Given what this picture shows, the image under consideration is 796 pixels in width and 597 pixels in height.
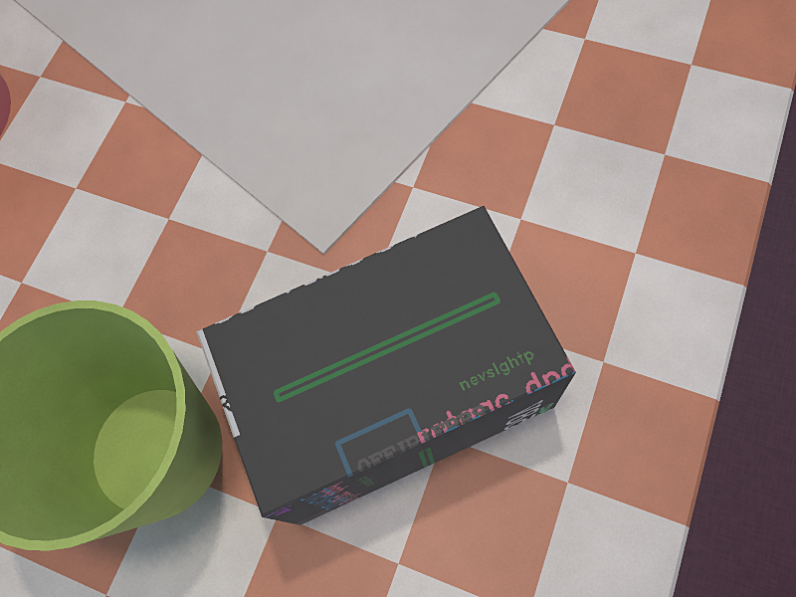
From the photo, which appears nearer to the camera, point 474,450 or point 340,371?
point 340,371

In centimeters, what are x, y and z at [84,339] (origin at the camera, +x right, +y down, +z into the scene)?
(-12.1, 1.6, 27.5)

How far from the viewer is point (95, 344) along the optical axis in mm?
280

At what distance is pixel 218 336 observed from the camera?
264mm

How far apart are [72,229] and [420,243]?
194 mm

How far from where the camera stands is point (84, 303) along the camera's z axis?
0.839 ft

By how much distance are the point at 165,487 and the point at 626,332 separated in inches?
7.91

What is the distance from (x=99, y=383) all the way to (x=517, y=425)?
7.04 inches

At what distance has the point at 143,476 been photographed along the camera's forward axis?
1.013 ft

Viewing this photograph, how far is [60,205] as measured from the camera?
0.364m

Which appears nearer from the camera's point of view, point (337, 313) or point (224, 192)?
point (337, 313)

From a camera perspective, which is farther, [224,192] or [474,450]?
[224,192]

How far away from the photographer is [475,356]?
9.99 inches

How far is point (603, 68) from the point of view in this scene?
365mm

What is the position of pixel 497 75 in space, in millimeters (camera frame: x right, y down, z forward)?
(52, -115, 368)

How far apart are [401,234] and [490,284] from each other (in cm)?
9.0

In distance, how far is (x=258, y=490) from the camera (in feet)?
0.801
